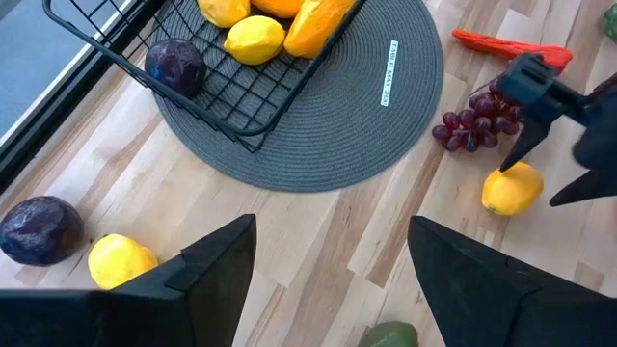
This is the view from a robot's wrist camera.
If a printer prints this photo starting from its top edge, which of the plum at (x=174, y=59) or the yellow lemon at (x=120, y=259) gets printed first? the plum
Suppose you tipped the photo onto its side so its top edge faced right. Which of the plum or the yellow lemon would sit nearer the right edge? the plum
